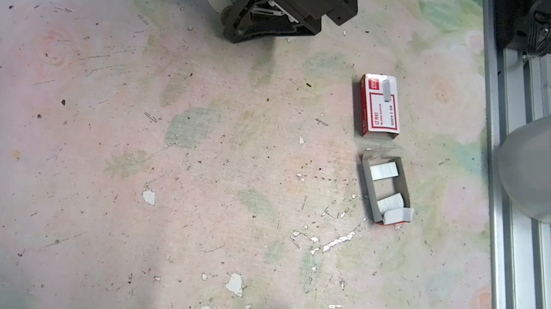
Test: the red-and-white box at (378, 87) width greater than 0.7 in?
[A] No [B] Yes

B

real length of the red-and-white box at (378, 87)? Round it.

2 in

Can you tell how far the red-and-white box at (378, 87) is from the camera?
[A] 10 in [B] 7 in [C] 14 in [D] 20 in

A

